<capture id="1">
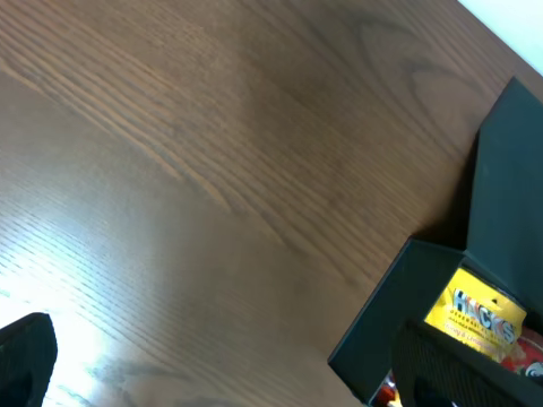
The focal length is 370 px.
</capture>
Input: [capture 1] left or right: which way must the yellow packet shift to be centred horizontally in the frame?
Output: Left.
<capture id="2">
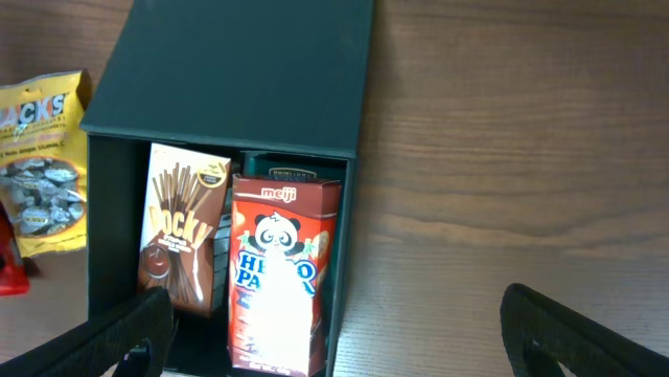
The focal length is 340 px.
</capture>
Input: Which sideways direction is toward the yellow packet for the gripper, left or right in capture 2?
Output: Left.
